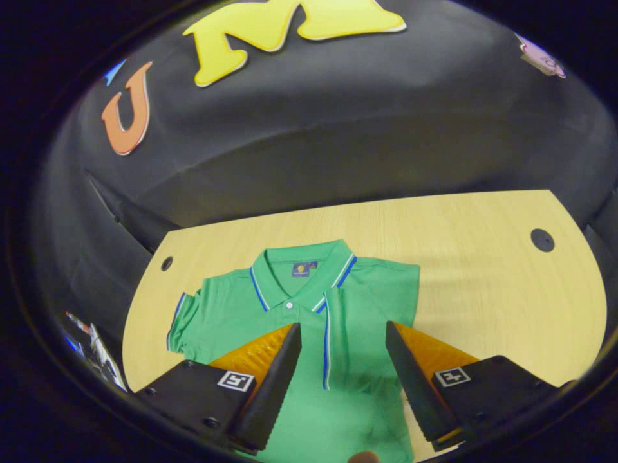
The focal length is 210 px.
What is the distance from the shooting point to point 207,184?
1.392 ft

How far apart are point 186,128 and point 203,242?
31.9 cm

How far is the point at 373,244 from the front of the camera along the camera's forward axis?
12.32 inches

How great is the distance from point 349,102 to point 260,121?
145mm

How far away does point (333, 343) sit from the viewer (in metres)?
0.209

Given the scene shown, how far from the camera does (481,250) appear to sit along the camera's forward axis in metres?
0.226

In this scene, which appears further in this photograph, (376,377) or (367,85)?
(367,85)

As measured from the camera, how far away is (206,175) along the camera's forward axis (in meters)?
0.404

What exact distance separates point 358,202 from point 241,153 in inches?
9.94

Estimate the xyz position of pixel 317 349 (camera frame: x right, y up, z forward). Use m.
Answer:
(0.005, -0.163, 0.216)

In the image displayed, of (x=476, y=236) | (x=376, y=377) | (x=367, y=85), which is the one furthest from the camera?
(x=476, y=236)

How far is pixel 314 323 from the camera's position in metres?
0.246

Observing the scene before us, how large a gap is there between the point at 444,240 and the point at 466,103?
0.253 m

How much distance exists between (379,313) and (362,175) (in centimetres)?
25.8

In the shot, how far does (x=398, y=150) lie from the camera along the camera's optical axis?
287 mm

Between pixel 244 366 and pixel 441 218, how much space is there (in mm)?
355

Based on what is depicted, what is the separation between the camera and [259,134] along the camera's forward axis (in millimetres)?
312

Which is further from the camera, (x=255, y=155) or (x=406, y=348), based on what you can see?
(x=255, y=155)

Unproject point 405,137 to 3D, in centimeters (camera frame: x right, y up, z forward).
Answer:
(14.3, 16.9, 26.5)

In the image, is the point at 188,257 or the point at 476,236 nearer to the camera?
the point at 476,236

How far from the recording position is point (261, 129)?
0.994ft

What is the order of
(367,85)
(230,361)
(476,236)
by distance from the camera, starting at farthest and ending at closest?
(476,236) > (367,85) > (230,361)

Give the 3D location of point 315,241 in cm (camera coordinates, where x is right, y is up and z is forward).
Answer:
(1.0, -2.0, 36.1)
